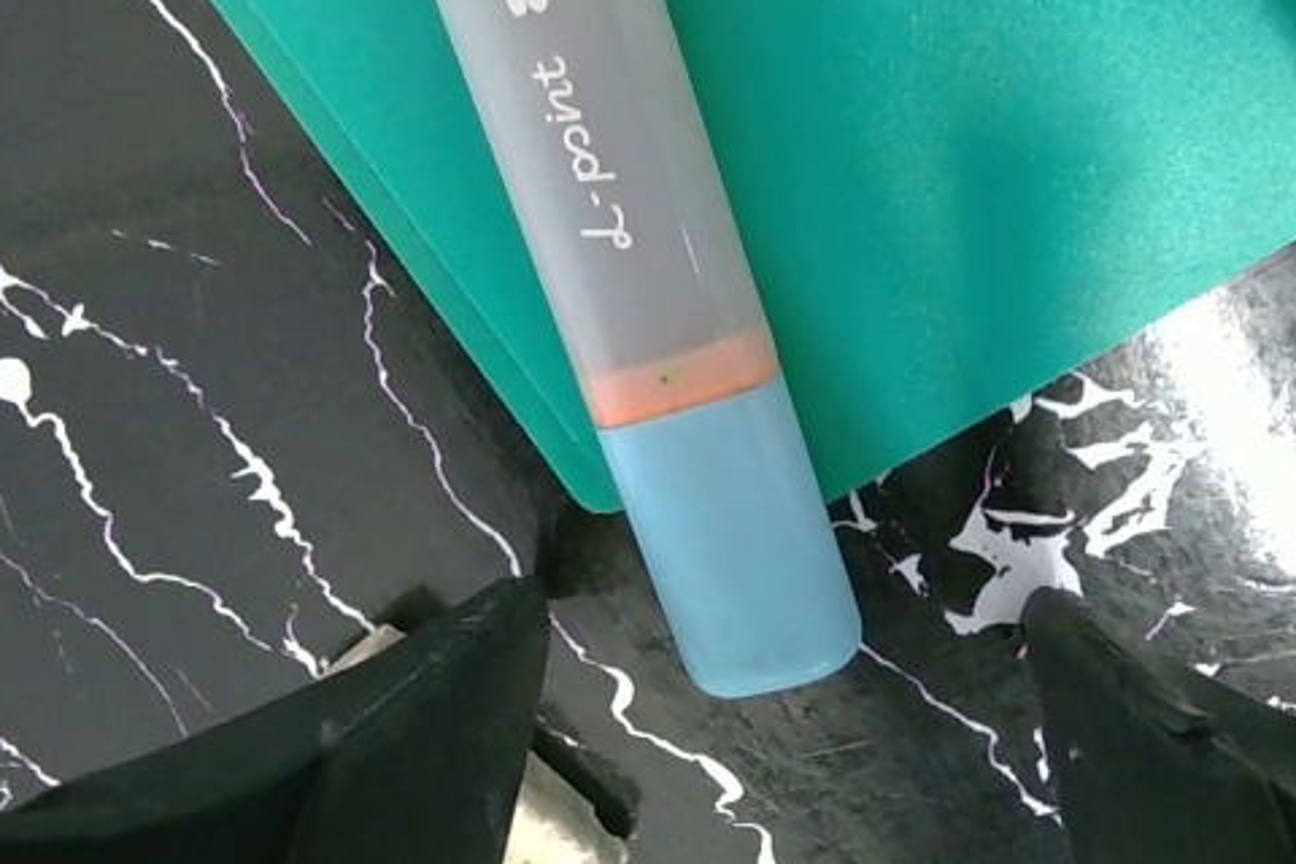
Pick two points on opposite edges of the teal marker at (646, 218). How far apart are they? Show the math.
Actual span ≈ 2.3 cm
Opposite edges: (533, 260), (726, 189)
Span in pixels = √((726 − 533)² + (260 − 189)²) = 206 px
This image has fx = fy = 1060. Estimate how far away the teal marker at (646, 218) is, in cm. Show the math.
Distance from the camera = focal length × actual span ÷ span in pixels = 1060 × 2.3 ÷ 206 = 11.8 cm
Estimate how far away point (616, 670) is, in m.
0.160
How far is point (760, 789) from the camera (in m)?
0.168
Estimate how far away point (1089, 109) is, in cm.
12.3
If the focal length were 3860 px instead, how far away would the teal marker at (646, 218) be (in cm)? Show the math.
Distance from the camera = focal length × actual span ÷ span in pixels = 3860 × 2.3 ÷ 206 = 43.1 cm
